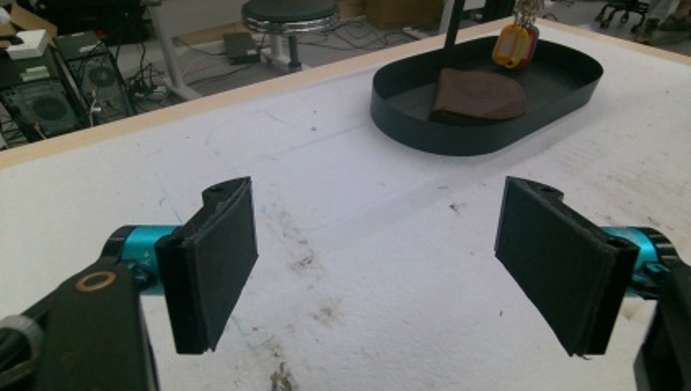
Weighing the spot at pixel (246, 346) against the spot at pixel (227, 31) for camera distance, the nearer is the spot at pixel (246, 346).
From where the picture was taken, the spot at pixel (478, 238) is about 24.4 cm away.
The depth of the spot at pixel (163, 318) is 19.6 cm.
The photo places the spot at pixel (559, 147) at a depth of 32.9 cm.
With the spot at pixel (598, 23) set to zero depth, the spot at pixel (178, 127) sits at -226.2 cm.
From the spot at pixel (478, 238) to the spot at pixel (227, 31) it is 242.3 cm.
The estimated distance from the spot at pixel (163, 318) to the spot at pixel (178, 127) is 21.0 cm.
